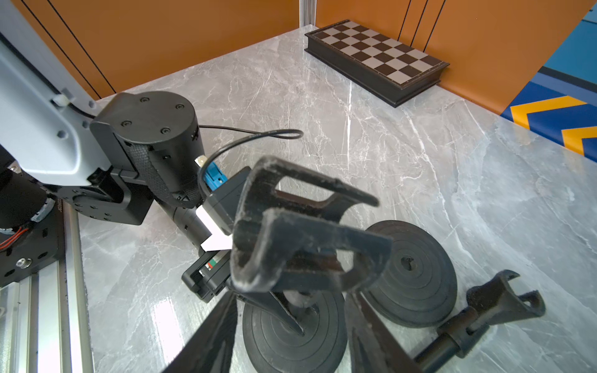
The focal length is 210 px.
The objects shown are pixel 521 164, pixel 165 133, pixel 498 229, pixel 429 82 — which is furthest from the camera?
pixel 429 82

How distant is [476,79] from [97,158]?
0.637 meters

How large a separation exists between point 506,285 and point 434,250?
0.205ft

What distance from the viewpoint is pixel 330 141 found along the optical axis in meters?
0.381

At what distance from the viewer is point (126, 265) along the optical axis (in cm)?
26.8

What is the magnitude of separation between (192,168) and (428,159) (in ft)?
1.175

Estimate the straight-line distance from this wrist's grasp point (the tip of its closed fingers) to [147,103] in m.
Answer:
0.173

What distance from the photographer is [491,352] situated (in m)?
0.208

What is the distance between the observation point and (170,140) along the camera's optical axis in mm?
149

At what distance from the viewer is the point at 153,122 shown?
15.5 cm

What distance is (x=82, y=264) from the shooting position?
272 mm

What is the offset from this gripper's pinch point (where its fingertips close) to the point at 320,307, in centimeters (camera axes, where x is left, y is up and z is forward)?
(-2.9, -7.3, 12.7)

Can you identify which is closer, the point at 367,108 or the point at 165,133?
the point at 165,133

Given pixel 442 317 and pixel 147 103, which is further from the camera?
pixel 442 317

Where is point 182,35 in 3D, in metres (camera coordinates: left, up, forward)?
(0.286, 0.356, 0.543)

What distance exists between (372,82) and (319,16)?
0.406 m

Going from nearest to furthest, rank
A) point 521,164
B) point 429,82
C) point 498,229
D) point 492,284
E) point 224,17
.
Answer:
1. point 492,284
2. point 498,229
3. point 521,164
4. point 429,82
5. point 224,17

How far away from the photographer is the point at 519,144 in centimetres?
36.3

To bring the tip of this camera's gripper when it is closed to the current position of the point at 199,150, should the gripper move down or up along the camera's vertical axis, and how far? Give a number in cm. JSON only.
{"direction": "up", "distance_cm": 7.6}

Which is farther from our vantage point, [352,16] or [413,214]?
[352,16]

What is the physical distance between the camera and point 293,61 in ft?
1.816

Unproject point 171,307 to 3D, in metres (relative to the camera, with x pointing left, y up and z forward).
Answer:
(0.138, -0.134, 0.240)

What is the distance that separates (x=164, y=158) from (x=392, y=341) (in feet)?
0.549

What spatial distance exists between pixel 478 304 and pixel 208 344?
10.60 inches

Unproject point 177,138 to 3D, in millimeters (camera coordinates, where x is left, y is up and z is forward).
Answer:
(83, 30, 152)

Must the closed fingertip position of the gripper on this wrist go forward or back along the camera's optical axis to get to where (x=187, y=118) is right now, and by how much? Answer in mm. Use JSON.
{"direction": "forward", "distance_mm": 67}

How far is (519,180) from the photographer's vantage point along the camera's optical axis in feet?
1.053
